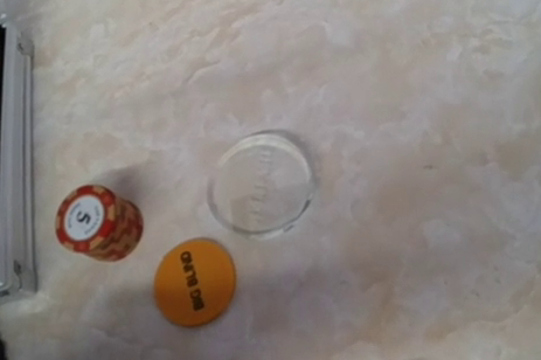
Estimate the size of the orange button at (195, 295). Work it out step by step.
Physical span ≈ 4.9 cm
Opposite edges: (195, 240), (195, 326)
Span in pixels = 326 − 240 = 86 px
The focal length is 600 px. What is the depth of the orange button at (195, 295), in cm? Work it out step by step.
Depth = focal length × physical span ÷ span in pixels = 600 × 4.9 ÷ 86 = 34.2 cm
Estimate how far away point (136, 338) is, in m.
0.328
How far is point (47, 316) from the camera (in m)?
0.349
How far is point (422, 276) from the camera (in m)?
0.298
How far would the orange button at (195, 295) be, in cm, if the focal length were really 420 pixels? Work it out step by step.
Depth = focal length × physical span ÷ span in pixels = 420 × 4.9 ÷ 86 = 23.9 cm
